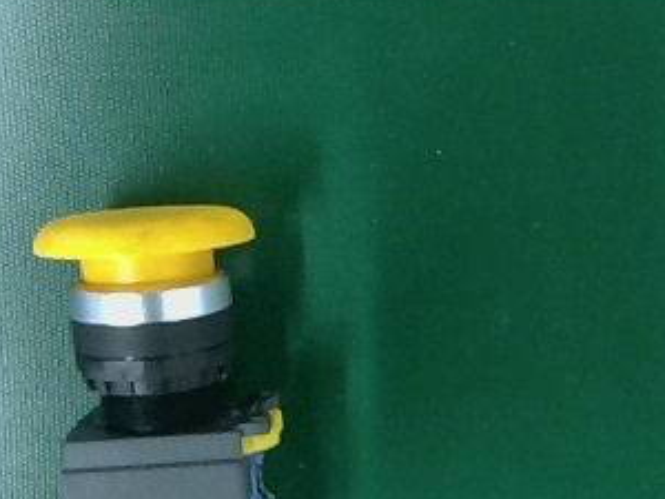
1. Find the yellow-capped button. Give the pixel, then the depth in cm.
<158, 426>, 17.8 cm
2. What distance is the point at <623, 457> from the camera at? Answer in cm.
20.5 cm
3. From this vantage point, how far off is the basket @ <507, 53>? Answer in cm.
I can't see the basket here.
